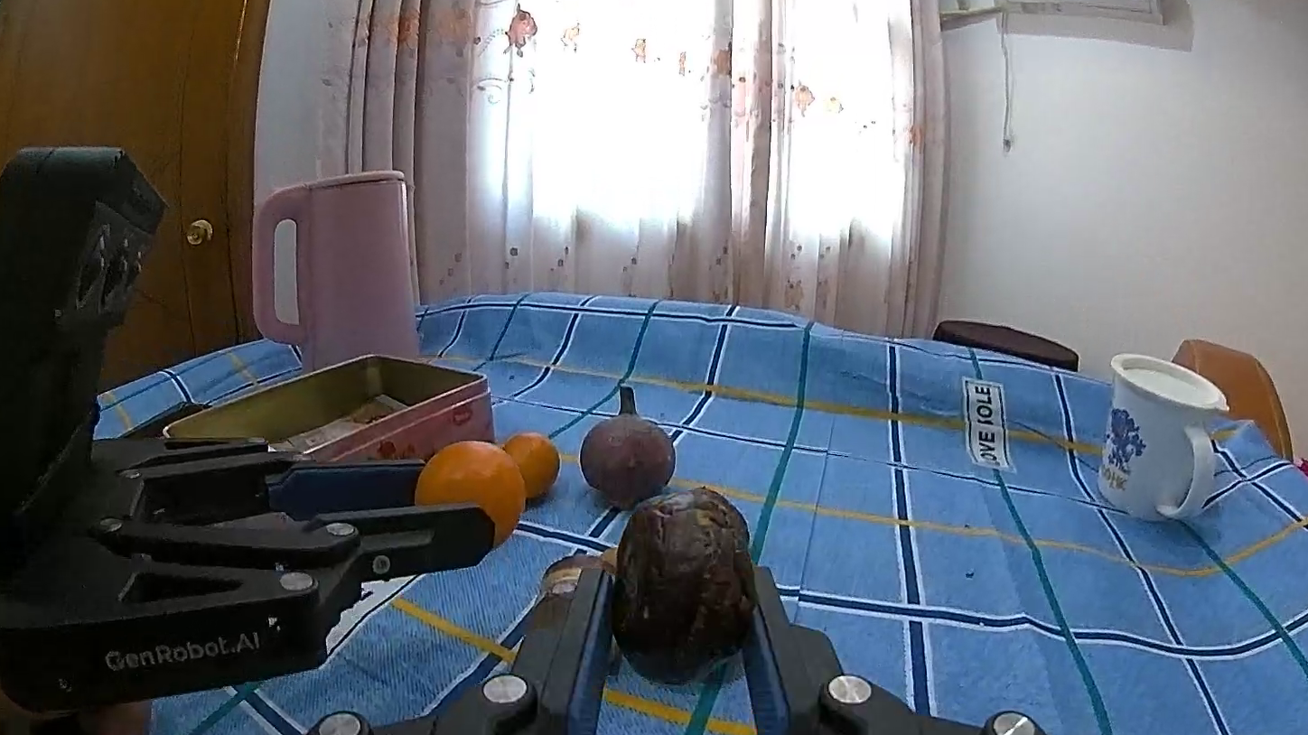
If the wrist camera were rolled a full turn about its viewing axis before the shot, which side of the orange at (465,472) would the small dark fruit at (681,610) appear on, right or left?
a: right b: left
a: right

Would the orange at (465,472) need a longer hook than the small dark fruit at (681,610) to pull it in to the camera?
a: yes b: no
a: yes

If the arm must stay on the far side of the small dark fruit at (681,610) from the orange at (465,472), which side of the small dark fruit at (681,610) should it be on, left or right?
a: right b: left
a: right

